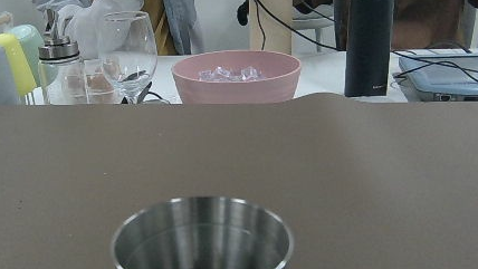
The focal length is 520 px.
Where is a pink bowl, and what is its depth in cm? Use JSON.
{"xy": [278, 63], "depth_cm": 83.0}
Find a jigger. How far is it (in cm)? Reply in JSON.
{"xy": [201, 260], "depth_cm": 15.9}
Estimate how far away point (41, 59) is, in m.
0.662
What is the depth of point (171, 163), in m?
0.455
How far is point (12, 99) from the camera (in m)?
0.703
